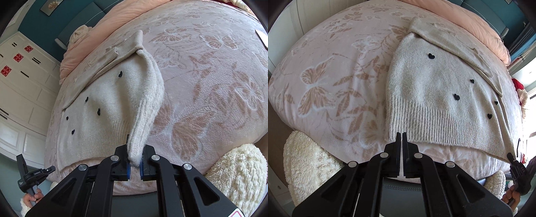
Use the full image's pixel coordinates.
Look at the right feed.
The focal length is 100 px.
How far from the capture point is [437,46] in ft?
0.912

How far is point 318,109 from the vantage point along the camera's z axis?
0.450ft

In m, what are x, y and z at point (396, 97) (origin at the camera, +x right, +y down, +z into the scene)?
(-0.009, -0.019, 0.166)

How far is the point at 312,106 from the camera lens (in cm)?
13.5

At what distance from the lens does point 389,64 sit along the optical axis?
206mm

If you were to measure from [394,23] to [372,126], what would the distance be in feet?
1.202

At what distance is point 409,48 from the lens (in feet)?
0.749

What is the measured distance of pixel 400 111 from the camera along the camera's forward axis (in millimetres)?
162

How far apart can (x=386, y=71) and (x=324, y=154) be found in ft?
0.654

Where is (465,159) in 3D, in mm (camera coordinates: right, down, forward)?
(144, 118, 181)

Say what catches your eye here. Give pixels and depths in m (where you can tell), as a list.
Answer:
- pink butterfly-print blanket (335,74): 0.163 m
- cream knit sweater (435,86): 0.207 m
- peach duvet (477,21)

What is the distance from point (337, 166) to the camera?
0.435 feet

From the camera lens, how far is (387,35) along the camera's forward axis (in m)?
0.244

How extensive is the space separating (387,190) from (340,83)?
22.7cm

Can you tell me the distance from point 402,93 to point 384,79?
47 mm

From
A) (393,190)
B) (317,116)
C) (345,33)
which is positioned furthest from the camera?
(345,33)

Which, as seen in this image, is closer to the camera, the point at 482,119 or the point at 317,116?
the point at 317,116

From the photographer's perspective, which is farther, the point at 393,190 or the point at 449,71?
the point at 449,71
